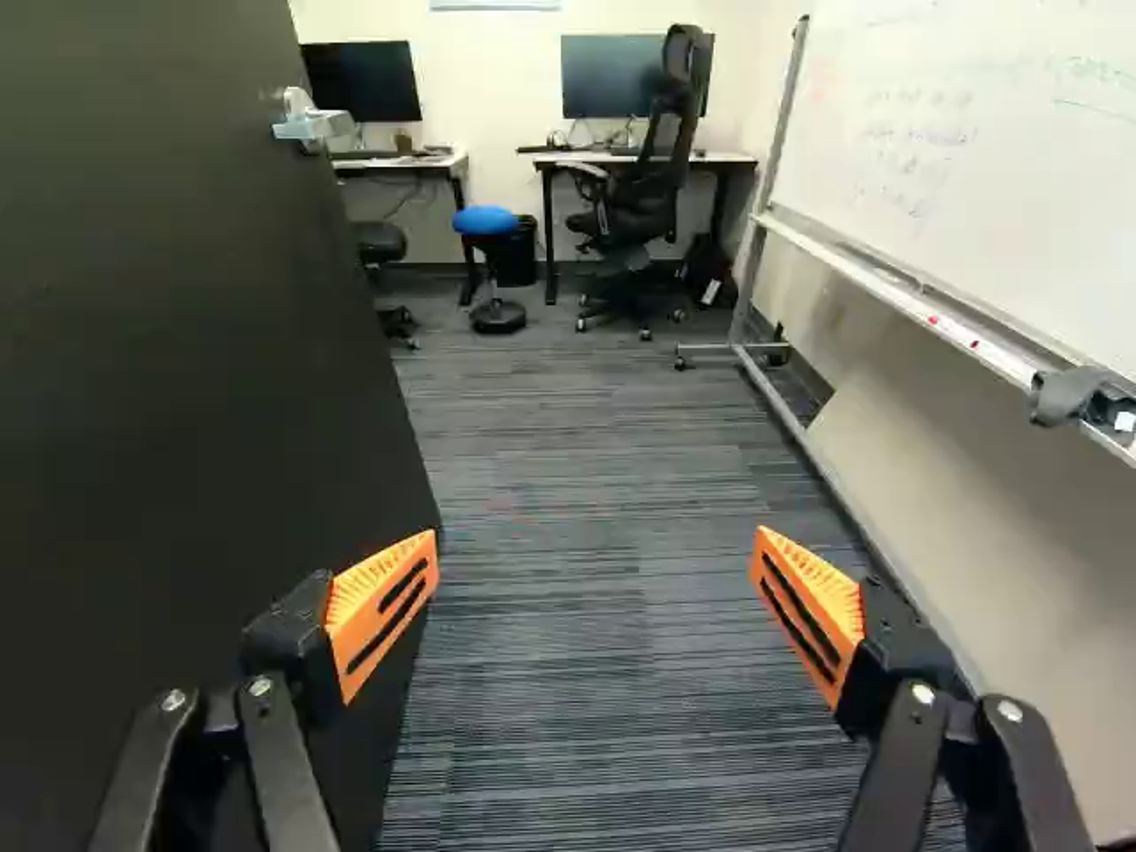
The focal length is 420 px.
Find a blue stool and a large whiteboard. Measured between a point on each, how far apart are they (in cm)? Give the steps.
Blue stool: pixel (483, 226), depth: about 198.9 cm
Large whiteboard: pixel (961, 141), depth: about 80.9 cm
Difference in the image plane: about 128.9 cm
Depth difference = 198.9 - 80.9 = 118.0 cm
Straight-line distance = sqrt(difference in the image plane^2 + depth difference^2) = sqrt(128.9^2 + 118.0^2) = 174.8 cm
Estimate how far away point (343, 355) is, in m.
0.666
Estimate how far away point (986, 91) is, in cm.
75.0
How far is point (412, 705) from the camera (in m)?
0.918
